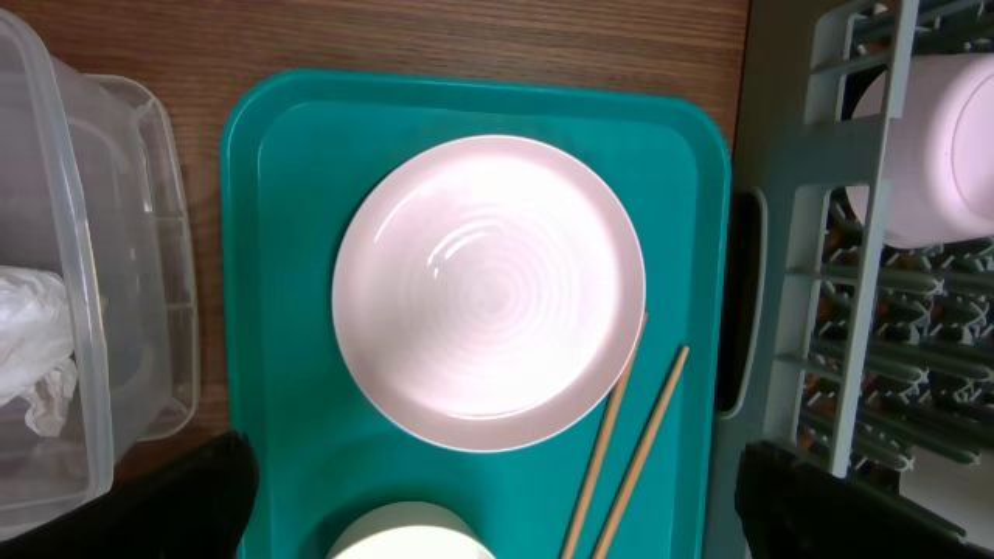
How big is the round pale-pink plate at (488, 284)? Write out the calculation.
True size ~ 18.5 cm
Edges: (489, 135), (489, 451)
Size in pixels = 451 - 135 = 316 px
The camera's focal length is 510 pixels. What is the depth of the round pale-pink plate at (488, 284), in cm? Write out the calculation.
Distance = focal length * true size / size in pixels = 510 * 18.5 / 316 = 29.9 cm
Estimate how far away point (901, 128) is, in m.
0.274
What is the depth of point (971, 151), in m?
0.262
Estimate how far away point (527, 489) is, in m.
0.334
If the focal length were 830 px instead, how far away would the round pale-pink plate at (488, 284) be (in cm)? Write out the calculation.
Distance = focal length * true size / size in pixels = 830 * 18.5 / 316 = 48.6 cm
